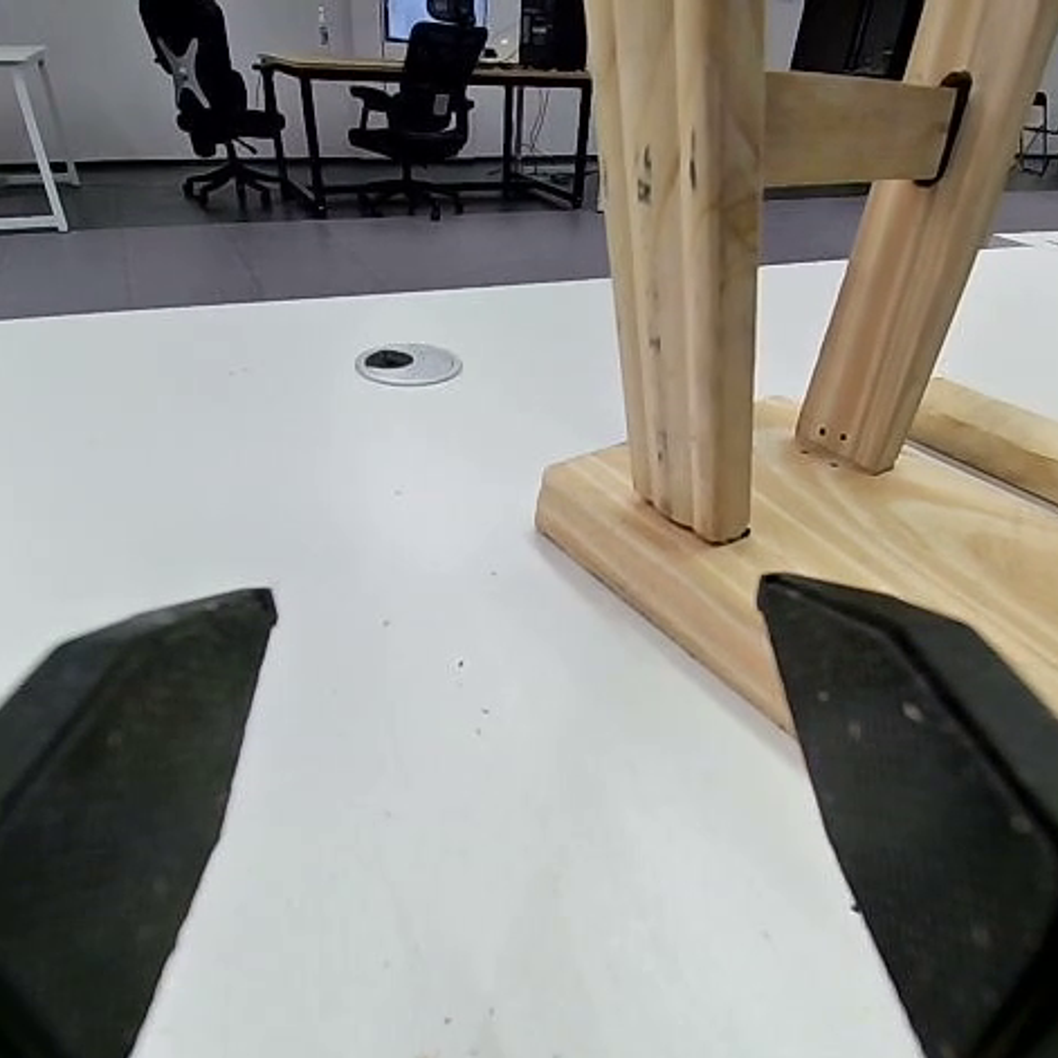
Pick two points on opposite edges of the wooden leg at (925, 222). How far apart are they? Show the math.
Physical span ~ 3.8 cm
Endpoints: (870, 204), (983, 242)
Apparent span = sqrt((983 - 870)**2 + (242 - 204)**2) = 119 px
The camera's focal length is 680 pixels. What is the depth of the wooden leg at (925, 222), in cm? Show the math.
Distance = focal length * physical span / apparent span = 680 * 3.8 / 119 = 21.7 cm
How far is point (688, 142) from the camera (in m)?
0.155
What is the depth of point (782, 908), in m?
0.157
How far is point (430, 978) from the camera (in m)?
0.141
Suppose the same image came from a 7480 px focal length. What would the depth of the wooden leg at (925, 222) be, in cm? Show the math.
Distance = focal length * physical span / apparent span = 7480 * 3.8 / 119 = 238.9 cm
